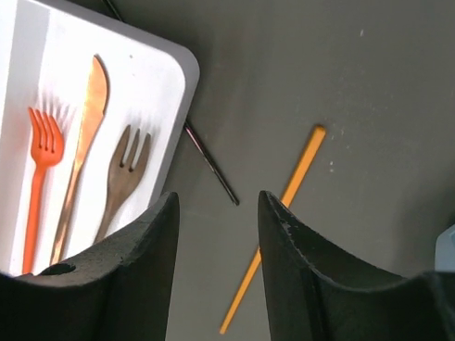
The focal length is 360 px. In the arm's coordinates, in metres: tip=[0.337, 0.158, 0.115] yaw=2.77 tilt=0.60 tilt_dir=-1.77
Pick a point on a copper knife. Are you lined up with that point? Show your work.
Copper knife: at (95, 99)
Where the gripper would land if lowered straight down: (236, 138)
Gap right in the image ≈ -0.092 m
Gap up in the image ≈ 0.025 m
Image right, in the arm's axes = (cos(yaw), sin(yaw)) = (cos(2.77), sin(2.77)) = (-0.932, 0.363)
Image up, in the arm's axes = (-sin(yaw), cos(yaw)) = (-0.363, -0.932)
Move = gap right * image right + gap up * image up = -0.092 * (-0.932, 0.363) + 0.025 * (-0.363, -0.932) = (0.077, -0.057) m
Goal = tip + move = (0.337, 0.158) + (0.077, -0.057) = (0.414, 0.101) m
Length of the move = sqrt(0.077^2 + (-0.057)^2) = 0.096 m
Lined up (within 0.02 m)? 0.096 >= 0.02, so no
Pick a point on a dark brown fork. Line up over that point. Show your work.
Dark brown fork: at (125, 176)
Where the gripper would land if lowered straight down: (236, 138)
Gap right in the image ≈ -0.076 m
Gap up in the image ≈ -0.028 m
Image right, in the arm's axes = (cos(yaw), sin(yaw)) = (cos(2.77), sin(2.77)) = (-0.932, 0.363)
Image up, in the arm's axes = (-sin(yaw), cos(yaw)) = (-0.363, -0.932)
Move = gap right * image right + gap up * image up = -0.076 * (-0.932, 0.363) + (-0.028) * (-0.363, -0.932) = (0.081, -0.001) m
Goal = tip + move = (0.337, 0.158) + (0.081, -0.001) = (0.418, 0.157) m
Length of the move = sqrt(0.081^2 + (-0.001)^2) = 0.081 m
Lined up before moving (within 0.02 m)? 0.081 >= 0.02, so no
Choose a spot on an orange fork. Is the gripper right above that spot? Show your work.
Orange fork: at (48, 141)
Where the gripper would land if lowered straight down: (236, 138)
Gap right in the image ≈ -0.130 m
Gap up in the image ≈ -0.005 m
Image right, in the arm's axes = (cos(yaw), sin(yaw)) = (cos(2.77), sin(2.77)) = (-0.932, 0.363)
Image up, in the arm's axes = (-sin(yaw), cos(yaw)) = (-0.363, -0.932)
Move = gap right * image right + gap up * image up = -0.130 * (-0.932, 0.363) + (-0.005) * (-0.363, -0.932) = (0.123, -0.043) m
Goal = tip + move = (0.337, 0.158) + (0.123, -0.043) = (0.460, 0.115) m
Length of the move = sqrt(0.123^2 + (-0.043)^2) = 0.130 m
Lined up (within 0.02 m)? 0.130 >= 0.02, so no
